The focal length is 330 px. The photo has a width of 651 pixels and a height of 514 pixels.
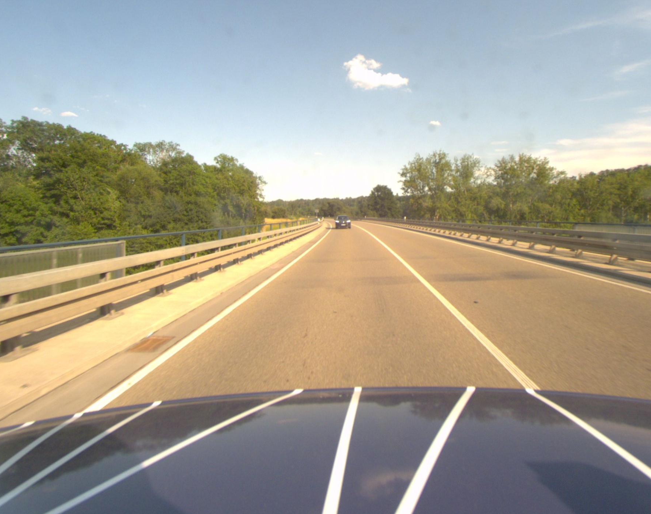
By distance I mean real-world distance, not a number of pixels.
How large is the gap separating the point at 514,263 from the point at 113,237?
171 feet

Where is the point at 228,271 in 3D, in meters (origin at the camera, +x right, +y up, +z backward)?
(-2.73, -0.38, -10.12)

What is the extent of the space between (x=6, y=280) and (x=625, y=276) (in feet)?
37.7

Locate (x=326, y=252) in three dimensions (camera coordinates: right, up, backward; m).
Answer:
(0.14, 0.21, -15.27)

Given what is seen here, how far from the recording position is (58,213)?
49.9 metres

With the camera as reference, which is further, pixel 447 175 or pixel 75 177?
pixel 447 175

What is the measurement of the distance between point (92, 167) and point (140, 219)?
9559mm

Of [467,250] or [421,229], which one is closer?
[467,250]

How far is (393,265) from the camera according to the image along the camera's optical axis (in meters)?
11.0

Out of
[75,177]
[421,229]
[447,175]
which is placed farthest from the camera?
[447,175]

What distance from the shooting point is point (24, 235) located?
4870cm

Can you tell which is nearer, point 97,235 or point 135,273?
point 135,273

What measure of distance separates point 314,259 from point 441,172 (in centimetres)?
6778

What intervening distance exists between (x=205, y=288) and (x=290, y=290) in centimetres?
185

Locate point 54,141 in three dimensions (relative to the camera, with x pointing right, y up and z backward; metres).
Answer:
(-54.11, 23.66, -71.55)

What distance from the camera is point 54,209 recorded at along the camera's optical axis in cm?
4970

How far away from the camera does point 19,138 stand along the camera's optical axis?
230 feet

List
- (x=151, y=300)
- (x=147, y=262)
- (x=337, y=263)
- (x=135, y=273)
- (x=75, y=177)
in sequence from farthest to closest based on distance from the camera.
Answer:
1. (x=75, y=177)
2. (x=337, y=263)
3. (x=151, y=300)
4. (x=147, y=262)
5. (x=135, y=273)

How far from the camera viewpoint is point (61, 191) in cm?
4946

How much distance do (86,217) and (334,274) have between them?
5198cm

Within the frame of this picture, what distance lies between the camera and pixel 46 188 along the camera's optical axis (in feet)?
166

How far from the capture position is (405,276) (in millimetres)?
8927

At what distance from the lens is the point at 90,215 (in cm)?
4899
